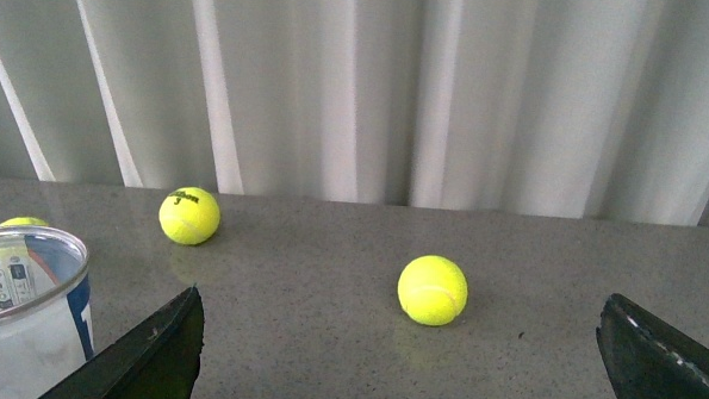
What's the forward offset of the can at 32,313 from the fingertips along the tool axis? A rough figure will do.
3 inches

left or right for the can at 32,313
Left

